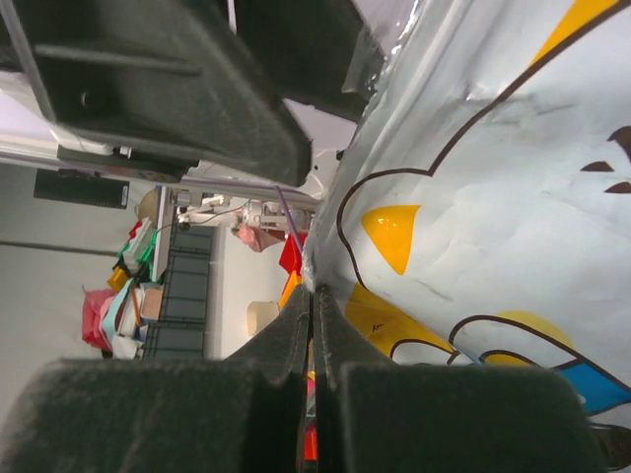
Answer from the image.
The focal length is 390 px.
is the camera less than 5 cm away from the point at (104,14)
no
what's the real distance the point at (104,14) to the point at (92,118)
Report lengths in centimetres.
~3.0 cm
Where along the depth axis is the point at (118,188), counting from the camera? Report lengths in centimetres.
~102.8 cm
